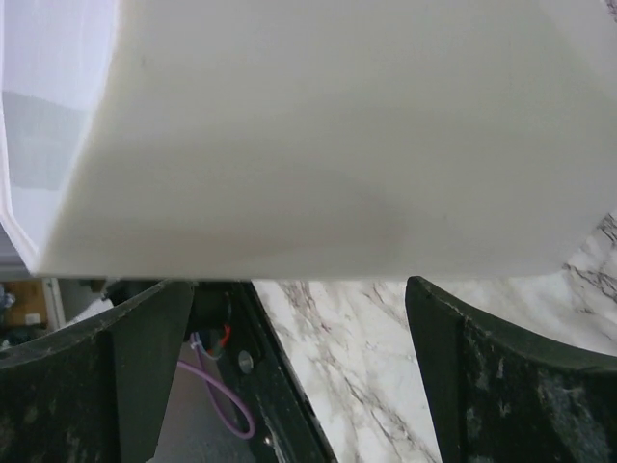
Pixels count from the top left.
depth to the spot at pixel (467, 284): 30 centimeters
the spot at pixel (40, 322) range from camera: 221 centimeters
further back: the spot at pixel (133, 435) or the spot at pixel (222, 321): the spot at pixel (222, 321)
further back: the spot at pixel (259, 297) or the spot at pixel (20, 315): the spot at pixel (20, 315)
